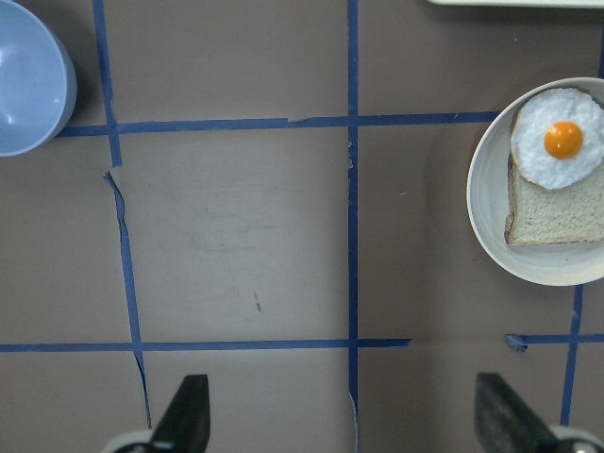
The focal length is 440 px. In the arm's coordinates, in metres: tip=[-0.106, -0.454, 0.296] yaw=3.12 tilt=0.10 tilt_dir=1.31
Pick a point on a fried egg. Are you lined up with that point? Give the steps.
Fried egg: pixel (557, 142)
Spot straight below the gripper: (323, 223)
Gap right in the picture ~ 0.214 m
Gap up in the picture ~ 0.084 m
Picture right, in the arm's axes = (cos(yaw), sin(yaw)) = (cos(3.12), sin(3.12)) = (-1.000, 0.022)
Picture up, in the arm's axes = (-sin(yaw), cos(yaw)) = (-0.022, -1.000)
Move = gap right * picture right + gap up * picture up = 0.214 * (-1.000, 0.022) + 0.084 * (-0.022, -1.000) = (-0.216, -0.079) m
Target = tip + move = (-0.106, -0.454) + (-0.216, -0.079) = (-0.322, -0.533) m
Length of the move = sqrt((-0.216)**2 + (-0.079)**2) = 0.230 m
Lined up (within 0.02 m)? 0.230 >= 0.02, so no
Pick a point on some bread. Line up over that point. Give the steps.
Bread: pixel (567, 214)
Spot straight below the gripper: (323, 223)
Gap right in the picture ~ 0.242 m
Gap up in the picture ~ 0.012 m
Picture right, in the arm's axes = (cos(yaw), sin(yaw)) = (cos(3.12), sin(3.12)) = (-1.000, 0.022)
Picture up, in the arm's axes = (-sin(yaw), cos(yaw)) = (-0.022, -1.000)
Move = gap right * picture right + gap up * picture up = 0.242 * (-1.000, 0.022) + 0.012 * (-0.022, -1.000) = (-0.242, -0.007) m
Target = tip + move = (-0.106, -0.454) + (-0.242, -0.007) = (-0.348, -0.461) m
Length of the move = sqrt((-0.242)**2 + (-0.007)**2) = 0.242 m
Already lined up (within 0.02 m)? 0.242 >= 0.02, so no
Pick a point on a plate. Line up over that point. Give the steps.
Plate: pixel (557, 264)
Spot straight below the gripper: (323, 223)
Gap right in the picture ~ 0.243 m
Gap up in the picture ~ -0.043 m
Picture right, in the arm's axes = (cos(yaw), sin(yaw)) = (cos(3.12), sin(3.12)) = (-1.000, 0.022)
Picture up, in the arm's axes = (-sin(yaw), cos(yaw)) = (-0.022, -1.000)
Move = gap right * picture right + gap up * picture up = 0.243 * (-1.000, 0.022) + (-0.043) * (-0.022, -1.000) = (-0.242, 0.048) m
Target = tip + move = (-0.106, -0.454) + (-0.242, 0.048) = (-0.348, -0.406) m
Length of the move = sqrt((-0.242)**2 + 0.048**2) = 0.247 m
Already lined up (within 0.02 m)? 0.247 >= 0.02, so no
